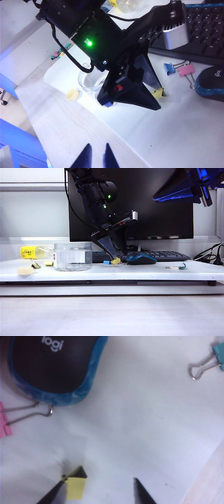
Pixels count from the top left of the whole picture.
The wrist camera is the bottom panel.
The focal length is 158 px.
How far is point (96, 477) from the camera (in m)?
0.135
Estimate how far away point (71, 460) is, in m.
0.129
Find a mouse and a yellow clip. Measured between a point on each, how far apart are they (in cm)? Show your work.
Mouse: pixel (52, 367), depth ≈ 9.2 cm
Yellow clip: pixel (75, 484), depth ≈ 10.9 cm
Offset across the image ≈ 7.5 cm
Depth offset = 10.9 - 9.2 = 1.7 cm
Distance = √(offset across the image² + depth offset²) = √(7.5² + 1.7²) = 7.7 cm
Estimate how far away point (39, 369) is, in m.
0.091
